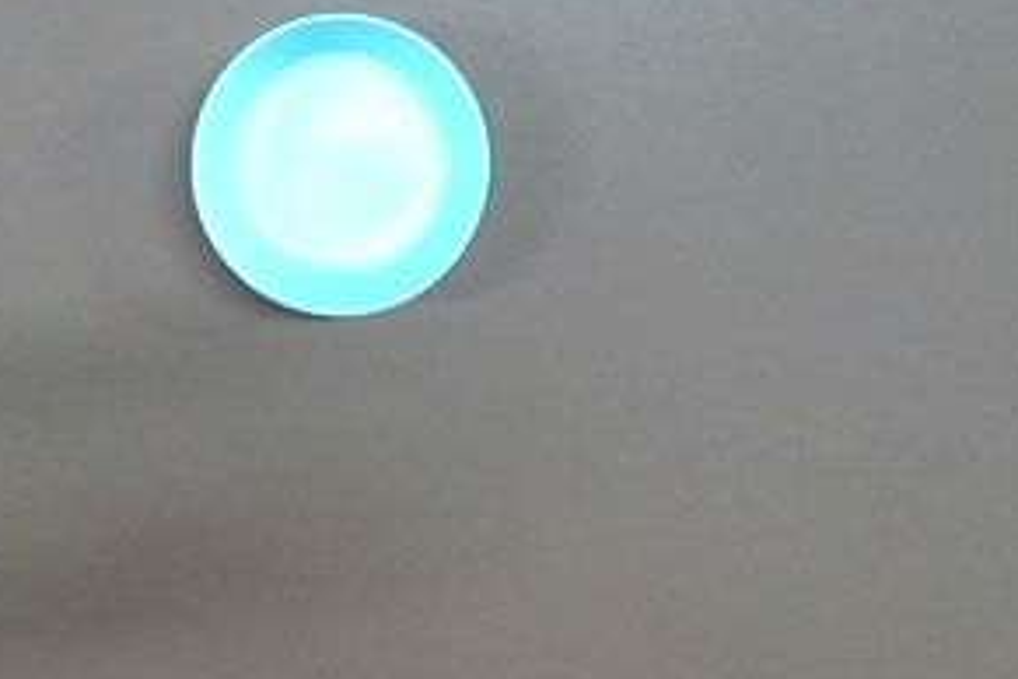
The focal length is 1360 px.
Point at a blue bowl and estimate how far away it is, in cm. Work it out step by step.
Location: (344, 166)
Endpoints: (190, 166), (491, 166)
Span in pixels = 491 − 190 = 301 px
Physical span ≈ 12.5 cm
Depth = focal length × physical span ÷ span in pixels = 1360 × 12.5 ÷ 301 = 56.5 cm
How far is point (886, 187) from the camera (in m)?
0.585
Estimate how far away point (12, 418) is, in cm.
61.2
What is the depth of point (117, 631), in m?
0.631
